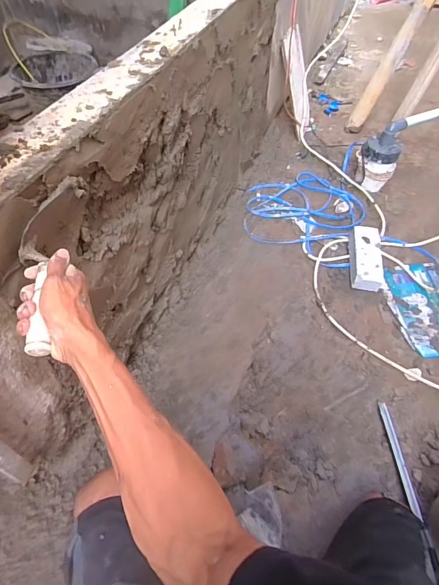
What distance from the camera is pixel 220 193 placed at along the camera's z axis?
1.27m

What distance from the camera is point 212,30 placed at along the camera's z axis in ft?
2.72

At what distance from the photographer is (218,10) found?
2.783 ft

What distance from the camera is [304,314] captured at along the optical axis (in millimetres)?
1151

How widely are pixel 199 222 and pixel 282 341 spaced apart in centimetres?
41.8

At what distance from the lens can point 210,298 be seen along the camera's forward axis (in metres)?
1.15

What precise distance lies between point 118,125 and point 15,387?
43.5 cm

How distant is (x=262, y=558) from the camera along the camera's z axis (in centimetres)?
30.9

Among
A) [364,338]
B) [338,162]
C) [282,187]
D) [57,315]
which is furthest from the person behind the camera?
[338,162]

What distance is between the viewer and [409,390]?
3.307ft

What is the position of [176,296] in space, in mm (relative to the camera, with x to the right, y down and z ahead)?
(-124, 7, 1103)

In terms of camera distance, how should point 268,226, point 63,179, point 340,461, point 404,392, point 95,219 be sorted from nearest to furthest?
point 63,179, point 95,219, point 340,461, point 404,392, point 268,226

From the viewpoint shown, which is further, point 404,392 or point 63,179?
point 404,392

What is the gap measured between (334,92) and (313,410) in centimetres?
174.7

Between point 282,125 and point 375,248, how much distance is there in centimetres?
82.1

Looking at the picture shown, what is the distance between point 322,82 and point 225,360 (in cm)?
170.5

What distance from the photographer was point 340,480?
88.4 cm

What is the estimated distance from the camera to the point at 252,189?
1.45m

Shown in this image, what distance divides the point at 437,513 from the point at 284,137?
4.776 ft

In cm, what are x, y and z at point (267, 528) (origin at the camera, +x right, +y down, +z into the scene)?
(9.2, 45.9, 81.2)

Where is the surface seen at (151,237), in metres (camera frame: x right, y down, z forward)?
(-0.156, -0.126, 0.872)

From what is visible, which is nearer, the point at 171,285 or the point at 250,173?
the point at 171,285
